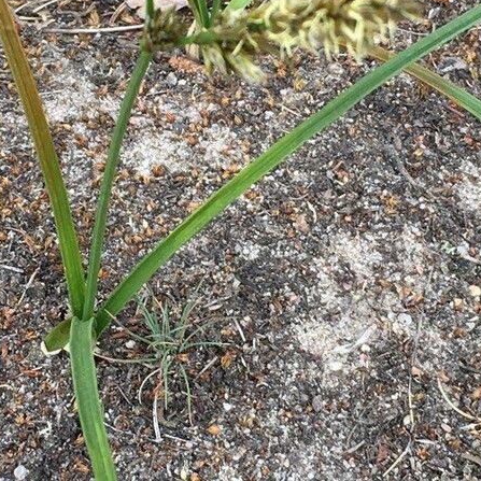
The real-world width of the small seedling located at 167,348 is close to 4.6 centimeters.
The distance between the camera and the plant stem located at 110,179 comes out to 38.2 centimeters.
The estimated depth of the small seedling located at 167,348 from the camera is 46.6 centimeters.
